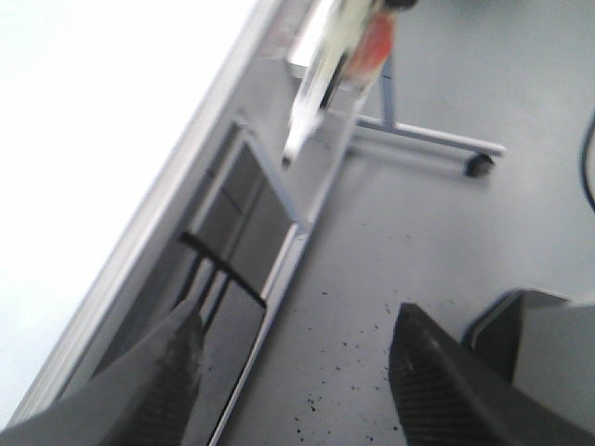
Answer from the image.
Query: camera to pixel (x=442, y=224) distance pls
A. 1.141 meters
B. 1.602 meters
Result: A. 1.141 meters
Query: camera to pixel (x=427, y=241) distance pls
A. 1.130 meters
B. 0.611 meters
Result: A. 1.130 meters
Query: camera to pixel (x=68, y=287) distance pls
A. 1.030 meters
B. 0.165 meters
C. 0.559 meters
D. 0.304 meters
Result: D. 0.304 meters
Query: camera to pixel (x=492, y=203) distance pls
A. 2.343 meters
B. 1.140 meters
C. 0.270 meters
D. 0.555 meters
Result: B. 1.140 meters
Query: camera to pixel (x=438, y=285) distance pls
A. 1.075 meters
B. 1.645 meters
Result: A. 1.075 meters
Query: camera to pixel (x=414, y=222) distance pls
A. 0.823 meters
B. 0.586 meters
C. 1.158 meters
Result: C. 1.158 meters
